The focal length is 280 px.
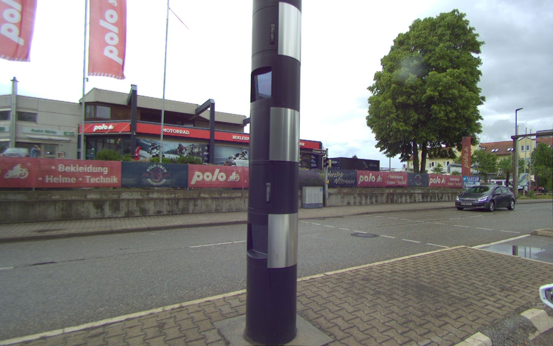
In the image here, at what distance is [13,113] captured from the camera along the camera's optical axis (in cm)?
2657

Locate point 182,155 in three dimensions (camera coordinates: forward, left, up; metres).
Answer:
(24.92, 8.44, 1.66)

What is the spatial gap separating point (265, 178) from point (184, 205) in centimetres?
1024

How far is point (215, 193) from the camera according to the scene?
12.5 metres

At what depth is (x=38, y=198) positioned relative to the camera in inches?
364

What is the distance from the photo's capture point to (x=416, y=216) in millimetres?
11957

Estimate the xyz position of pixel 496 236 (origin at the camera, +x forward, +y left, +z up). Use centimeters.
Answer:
(751, -578, -155)

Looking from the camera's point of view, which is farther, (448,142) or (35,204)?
(448,142)

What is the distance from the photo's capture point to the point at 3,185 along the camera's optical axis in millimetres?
9195

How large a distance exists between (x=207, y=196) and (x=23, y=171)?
610 cm

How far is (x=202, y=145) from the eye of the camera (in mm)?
29026

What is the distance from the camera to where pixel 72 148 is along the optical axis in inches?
1152

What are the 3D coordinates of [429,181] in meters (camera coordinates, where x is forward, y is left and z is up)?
(21.47, -11.40, -0.45)

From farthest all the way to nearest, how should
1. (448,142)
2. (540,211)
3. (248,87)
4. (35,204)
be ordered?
(448,142)
(540,211)
(35,204)
(248,87)

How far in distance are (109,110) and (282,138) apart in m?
33.1

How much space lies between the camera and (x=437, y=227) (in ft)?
29.9

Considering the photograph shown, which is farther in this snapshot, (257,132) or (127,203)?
(127,203)

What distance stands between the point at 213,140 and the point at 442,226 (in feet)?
79.8

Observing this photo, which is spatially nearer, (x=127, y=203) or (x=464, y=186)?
(x=127, y=203)

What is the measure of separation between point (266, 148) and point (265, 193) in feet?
1.18

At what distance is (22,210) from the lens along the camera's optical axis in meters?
9.07

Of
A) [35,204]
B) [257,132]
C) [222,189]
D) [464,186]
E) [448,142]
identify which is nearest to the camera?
[257,132]

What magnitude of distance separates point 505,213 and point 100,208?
17.1 m
